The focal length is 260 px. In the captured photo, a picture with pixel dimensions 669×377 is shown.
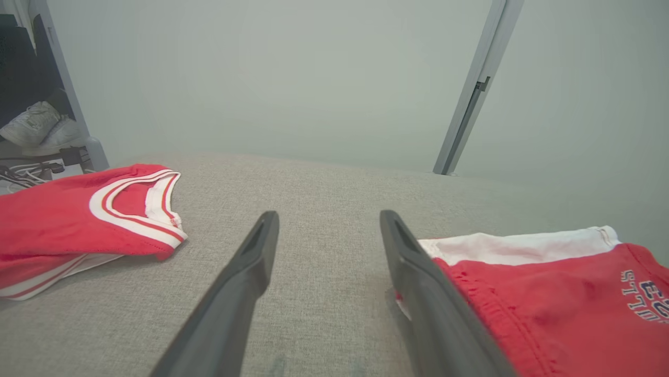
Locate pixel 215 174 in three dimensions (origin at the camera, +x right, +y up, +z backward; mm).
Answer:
(-162, 33, -346)

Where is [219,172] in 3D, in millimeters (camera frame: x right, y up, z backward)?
(-159, 37, -354)

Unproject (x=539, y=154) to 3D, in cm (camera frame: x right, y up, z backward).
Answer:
(58.8, 12.7, -72.3)

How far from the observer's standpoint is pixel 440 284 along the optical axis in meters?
0.070

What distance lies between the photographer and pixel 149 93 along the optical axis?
0.628 metres

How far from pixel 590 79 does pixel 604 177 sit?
1.086ft

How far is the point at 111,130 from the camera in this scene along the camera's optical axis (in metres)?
0.678

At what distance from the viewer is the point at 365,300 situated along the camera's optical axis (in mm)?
198

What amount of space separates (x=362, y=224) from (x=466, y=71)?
55.0 centimetres

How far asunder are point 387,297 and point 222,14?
65.0 centimetres

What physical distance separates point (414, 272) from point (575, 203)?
0.477 meters

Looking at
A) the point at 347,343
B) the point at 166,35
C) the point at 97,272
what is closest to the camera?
the point at 347,343

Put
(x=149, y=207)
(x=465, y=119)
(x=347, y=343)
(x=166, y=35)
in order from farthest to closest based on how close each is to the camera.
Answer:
(x=465, y=119)
(x=166, y=35)
(x=149, y=207)
(x=347, y=343)

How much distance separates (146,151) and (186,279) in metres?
0.691

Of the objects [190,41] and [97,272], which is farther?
[190,41]

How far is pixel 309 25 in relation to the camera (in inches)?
21.89

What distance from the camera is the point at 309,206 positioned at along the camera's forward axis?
296 mm

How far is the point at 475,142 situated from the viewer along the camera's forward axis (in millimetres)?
714

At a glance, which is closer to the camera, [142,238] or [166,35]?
[142,238]

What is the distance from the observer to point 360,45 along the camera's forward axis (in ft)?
1.893

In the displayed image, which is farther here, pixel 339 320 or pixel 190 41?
pixel 190 41

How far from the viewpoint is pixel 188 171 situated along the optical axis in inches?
13.72

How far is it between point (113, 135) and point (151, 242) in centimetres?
70.7
